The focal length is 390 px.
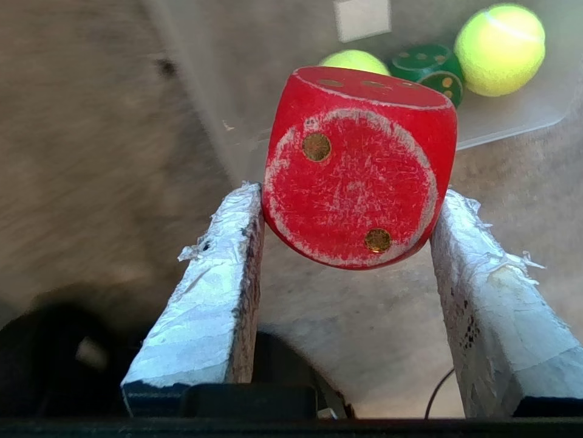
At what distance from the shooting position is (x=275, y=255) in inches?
18.33

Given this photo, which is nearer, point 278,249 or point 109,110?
point 109,110

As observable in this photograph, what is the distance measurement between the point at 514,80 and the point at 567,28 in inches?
1.76

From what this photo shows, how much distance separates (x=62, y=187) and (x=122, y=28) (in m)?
0.164

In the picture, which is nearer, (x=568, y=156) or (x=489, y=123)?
(x=489, y=123)

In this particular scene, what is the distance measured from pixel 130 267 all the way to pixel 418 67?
1.197 ft

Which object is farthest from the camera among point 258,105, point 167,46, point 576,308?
point 576,308

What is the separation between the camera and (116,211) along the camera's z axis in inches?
15.72

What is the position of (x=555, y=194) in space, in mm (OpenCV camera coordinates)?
(322, -29, 458)

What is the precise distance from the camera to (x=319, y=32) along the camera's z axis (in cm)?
30.2

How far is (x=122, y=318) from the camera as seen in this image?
0.514 meters

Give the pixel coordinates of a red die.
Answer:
(357, 167)

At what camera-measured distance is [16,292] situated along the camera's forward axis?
46.0cm

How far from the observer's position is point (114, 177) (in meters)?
0.373

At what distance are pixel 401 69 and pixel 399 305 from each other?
0.380 metres

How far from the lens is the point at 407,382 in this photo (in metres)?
0.776

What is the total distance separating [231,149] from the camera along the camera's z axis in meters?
0.367

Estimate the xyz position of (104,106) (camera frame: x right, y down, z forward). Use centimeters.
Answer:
(-15.2, -9.1, 32.7)
